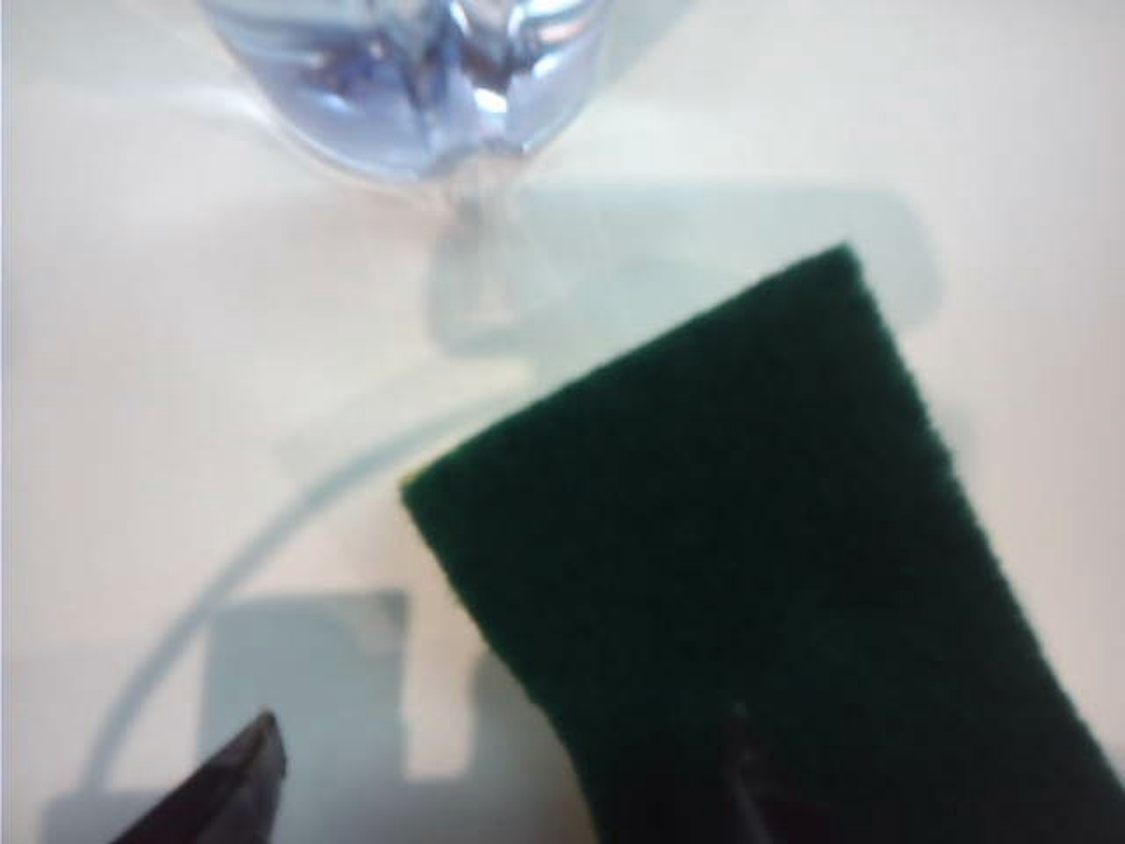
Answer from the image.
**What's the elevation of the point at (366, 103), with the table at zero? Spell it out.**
Seventeen millimetres.

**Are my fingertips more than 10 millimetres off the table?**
Yes.

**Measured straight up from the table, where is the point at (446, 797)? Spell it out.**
Zero millimetres.

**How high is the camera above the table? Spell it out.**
One hundred thirty-one millimetres.

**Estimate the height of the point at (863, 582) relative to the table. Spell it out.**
Twenty-seven millimetres.

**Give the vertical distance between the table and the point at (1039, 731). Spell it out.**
Twenty-seven millimetres.

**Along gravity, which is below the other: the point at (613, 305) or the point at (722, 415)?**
The point at (613, 305).

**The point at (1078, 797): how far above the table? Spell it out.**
Twenty-seven millimetres.

